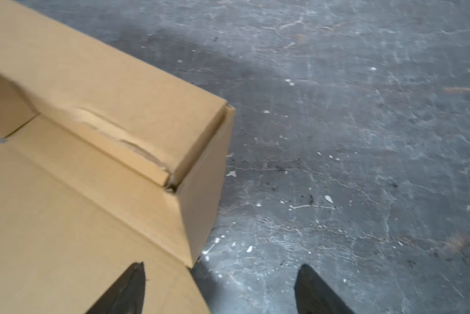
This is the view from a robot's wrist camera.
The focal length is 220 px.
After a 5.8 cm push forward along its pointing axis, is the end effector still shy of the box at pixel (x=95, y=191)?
Yes.
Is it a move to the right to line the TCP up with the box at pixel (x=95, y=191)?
No.
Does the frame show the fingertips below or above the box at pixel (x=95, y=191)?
Below.
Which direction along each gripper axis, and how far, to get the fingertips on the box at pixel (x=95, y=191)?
14.4 cm left, 6.0 cm down and 13.5 cm forward.
